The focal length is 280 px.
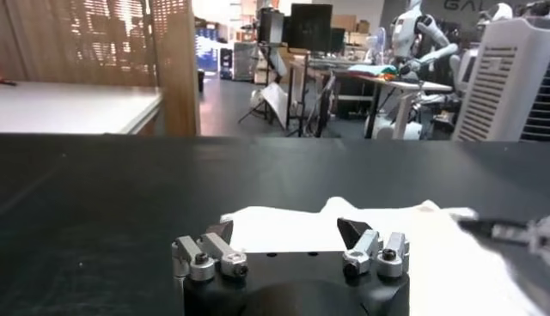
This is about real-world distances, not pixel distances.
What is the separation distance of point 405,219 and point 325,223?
112 mm

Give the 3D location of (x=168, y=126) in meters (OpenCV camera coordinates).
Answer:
(-0.438, -0.148, 1.168)

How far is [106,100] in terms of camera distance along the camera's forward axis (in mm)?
884

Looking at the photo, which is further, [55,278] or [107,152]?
[107,152]

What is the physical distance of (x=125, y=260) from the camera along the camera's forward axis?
291mm

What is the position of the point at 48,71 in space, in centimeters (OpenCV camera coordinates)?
(-93.7, -37.5, 116.1)

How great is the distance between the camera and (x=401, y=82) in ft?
5.569

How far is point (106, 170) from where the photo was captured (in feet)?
1.515

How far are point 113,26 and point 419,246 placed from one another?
135.2 centimetres

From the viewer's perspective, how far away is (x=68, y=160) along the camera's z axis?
487 mm

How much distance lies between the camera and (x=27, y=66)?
3.731ft

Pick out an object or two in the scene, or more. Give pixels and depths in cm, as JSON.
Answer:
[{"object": "T-shirt", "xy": [301, 227], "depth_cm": 35.3}]

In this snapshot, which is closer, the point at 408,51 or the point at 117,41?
the point at 117,41

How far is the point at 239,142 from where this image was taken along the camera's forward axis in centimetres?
60.9

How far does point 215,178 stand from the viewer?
464 mm

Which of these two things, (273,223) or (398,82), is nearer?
(273,223)

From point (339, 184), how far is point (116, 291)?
342mm

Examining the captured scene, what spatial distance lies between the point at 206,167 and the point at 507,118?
1360 mm
